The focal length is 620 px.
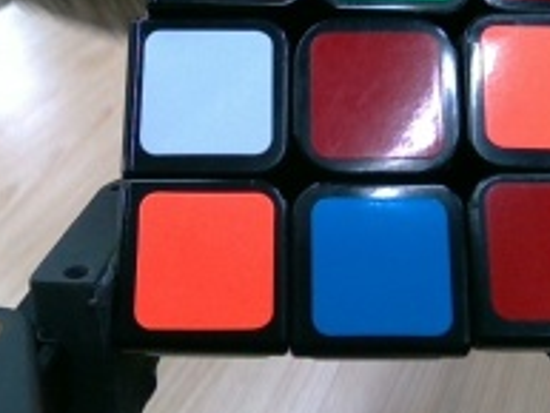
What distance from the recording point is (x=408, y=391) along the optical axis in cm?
20.7

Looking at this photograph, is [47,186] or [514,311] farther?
[47,186]

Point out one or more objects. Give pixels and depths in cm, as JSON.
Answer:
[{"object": "cube", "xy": [380, 103], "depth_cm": 7.9}]

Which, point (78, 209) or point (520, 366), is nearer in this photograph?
point (520, 366)

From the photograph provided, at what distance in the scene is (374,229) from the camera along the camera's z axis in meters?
0.07

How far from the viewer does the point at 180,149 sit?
0.08 metres

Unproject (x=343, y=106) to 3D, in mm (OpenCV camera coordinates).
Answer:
(9, -13, 79)

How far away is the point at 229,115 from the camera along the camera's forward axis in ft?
0.26

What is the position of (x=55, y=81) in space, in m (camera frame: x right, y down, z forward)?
(-0.155, -0.089, 0.439)

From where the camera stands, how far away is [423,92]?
0.08m

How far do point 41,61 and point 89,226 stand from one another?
0.43 metres

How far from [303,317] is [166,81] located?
0.113 ft

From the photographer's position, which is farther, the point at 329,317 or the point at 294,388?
the point at 294,388

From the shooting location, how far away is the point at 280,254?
75mm

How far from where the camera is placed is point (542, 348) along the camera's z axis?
0.240ft

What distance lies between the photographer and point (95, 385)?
76mm

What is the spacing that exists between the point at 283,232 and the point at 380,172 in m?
0.01

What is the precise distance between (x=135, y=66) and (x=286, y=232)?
29 millimetres
